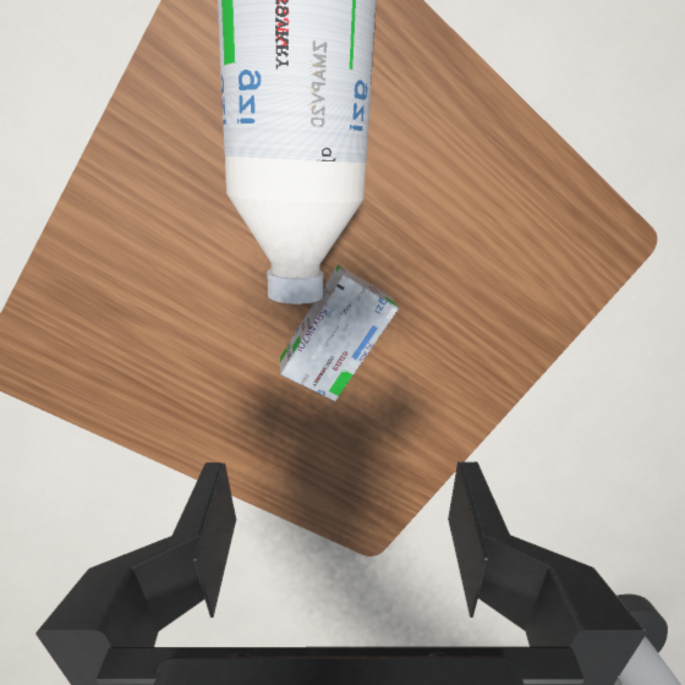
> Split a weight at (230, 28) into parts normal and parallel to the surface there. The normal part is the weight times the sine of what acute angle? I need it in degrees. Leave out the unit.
34
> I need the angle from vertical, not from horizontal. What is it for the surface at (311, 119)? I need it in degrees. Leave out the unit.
82
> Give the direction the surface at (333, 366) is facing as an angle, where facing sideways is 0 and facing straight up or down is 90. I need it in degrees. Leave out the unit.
90
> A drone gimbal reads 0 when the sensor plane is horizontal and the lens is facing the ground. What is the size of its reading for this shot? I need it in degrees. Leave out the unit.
24
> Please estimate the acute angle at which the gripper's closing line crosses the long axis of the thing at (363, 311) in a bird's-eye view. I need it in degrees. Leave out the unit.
57
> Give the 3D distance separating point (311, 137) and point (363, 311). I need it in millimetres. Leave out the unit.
105
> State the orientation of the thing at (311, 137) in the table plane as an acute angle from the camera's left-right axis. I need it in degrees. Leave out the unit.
87
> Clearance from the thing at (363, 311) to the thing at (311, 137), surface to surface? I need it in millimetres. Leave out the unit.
7
